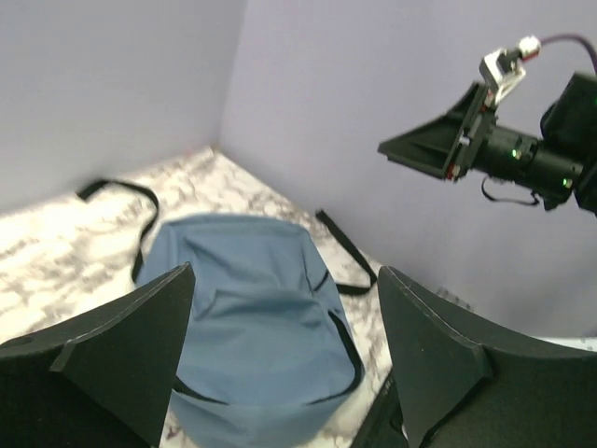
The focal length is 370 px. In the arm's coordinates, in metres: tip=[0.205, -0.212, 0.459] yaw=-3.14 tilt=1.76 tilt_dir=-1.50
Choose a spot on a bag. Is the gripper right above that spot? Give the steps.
Bag: pixel (270, 364)
Spot straight below the gripper: below the image
Error right in the image ≈ 0.080 m
Error up in the image ≈ 0.195 m
Image right, in the arm's axes = (cos(yaw), sin(yaw)) = (cos(-3.14), sin(-3.14)) = (-1.000, -0.002)
Image up, in the arm's axes = (-sin(yaw), cos(yaw)) = (0.002, -1.000)
Move = error right * image right + error up * image up = 0.080 * (-1.000, -0.002) + 0.195 * (0.002, -1.000) = (-0.080, -0.195) m
Goal = tip + move = (0.205, -0.212) + (-0.080, -0.195) = (0.125, -0.407) m
Length of the move = sqrt((-0.080)^2 + (-0.195)^2) = 0.211 m
Lined up (within 0.02 m)? 0.211 >= 0.02, so no
